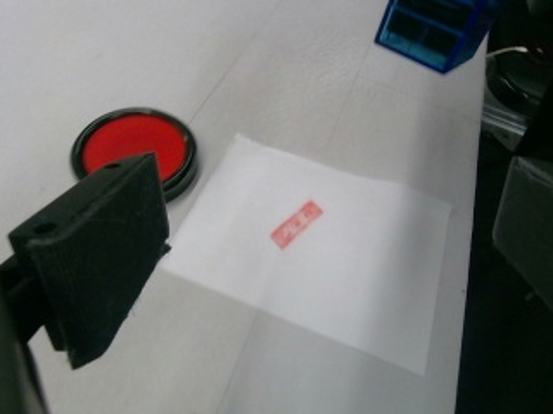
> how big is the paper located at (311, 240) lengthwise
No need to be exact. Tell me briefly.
The longest visible dimension of the paper located at (311, 240) is 15cm.
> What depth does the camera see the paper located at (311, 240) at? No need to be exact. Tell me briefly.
Seen from the camera, the paper located at (311, 240) lies at a depth of 22cm.
